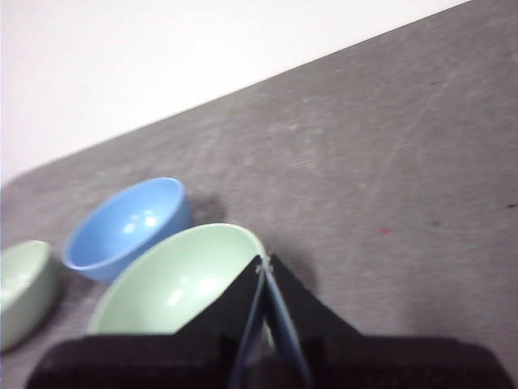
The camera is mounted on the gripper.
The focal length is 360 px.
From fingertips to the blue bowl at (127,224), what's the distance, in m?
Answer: 0.351
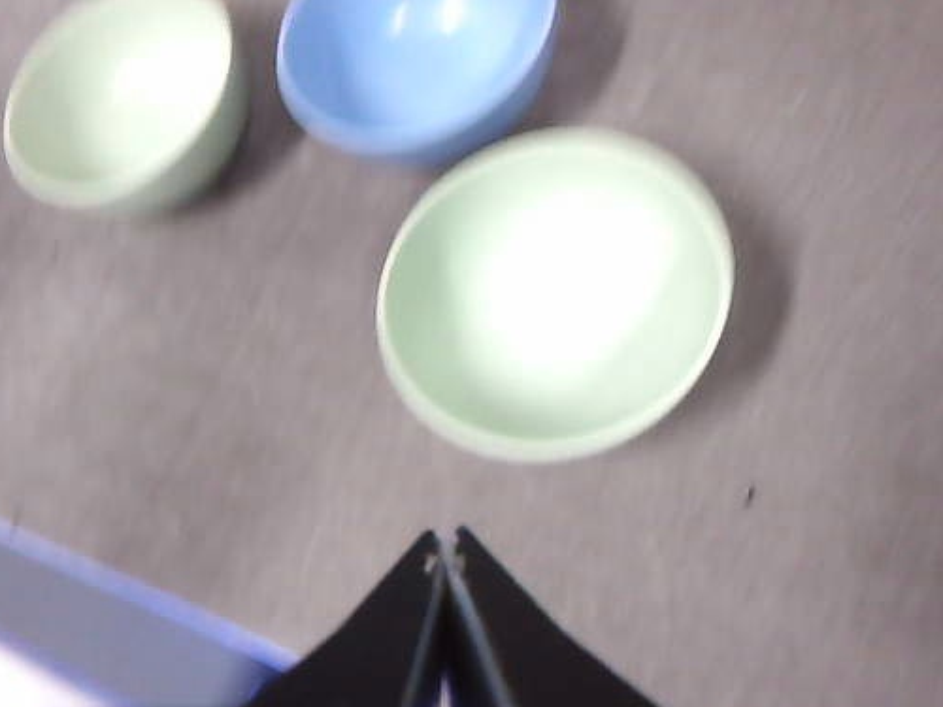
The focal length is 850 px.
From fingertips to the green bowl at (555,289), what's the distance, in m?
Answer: 0.263
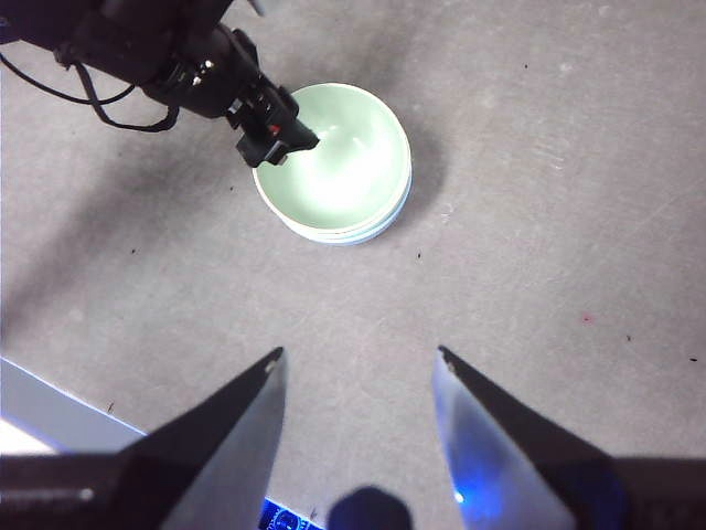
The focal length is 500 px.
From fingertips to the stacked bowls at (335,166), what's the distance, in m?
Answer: 0.391
